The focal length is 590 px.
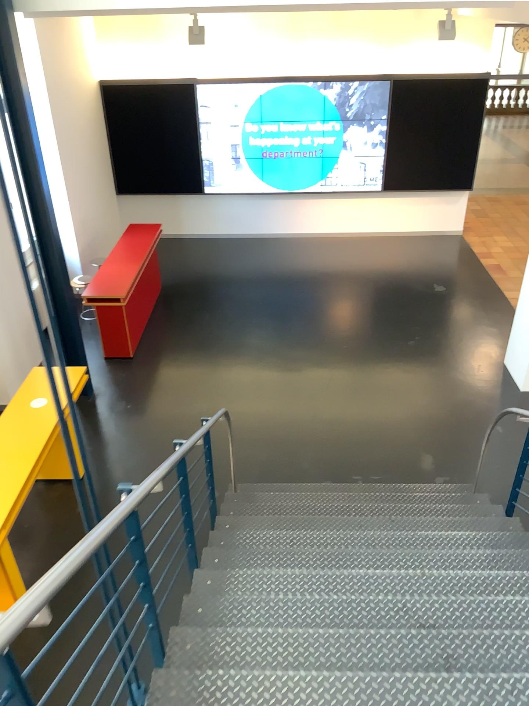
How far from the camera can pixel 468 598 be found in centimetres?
289

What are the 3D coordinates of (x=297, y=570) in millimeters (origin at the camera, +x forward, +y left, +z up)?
(3254, -190, -1249)

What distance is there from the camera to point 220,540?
147 inches

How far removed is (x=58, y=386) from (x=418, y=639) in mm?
1888

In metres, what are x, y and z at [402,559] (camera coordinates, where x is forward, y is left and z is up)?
(3.39, -0.80, -1.24)

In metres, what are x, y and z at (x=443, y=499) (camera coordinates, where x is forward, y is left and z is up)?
(4.62, -1.42, -1.21)

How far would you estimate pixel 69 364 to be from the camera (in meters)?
1.61

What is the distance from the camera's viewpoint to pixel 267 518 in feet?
13.8

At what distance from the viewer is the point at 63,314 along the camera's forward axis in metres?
1.57

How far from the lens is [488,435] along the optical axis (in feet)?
15.3

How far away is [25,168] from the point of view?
1.39 meters

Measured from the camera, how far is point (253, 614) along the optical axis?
2723 millimetres

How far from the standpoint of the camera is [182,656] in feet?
7.65

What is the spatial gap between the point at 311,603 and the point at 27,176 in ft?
7.64
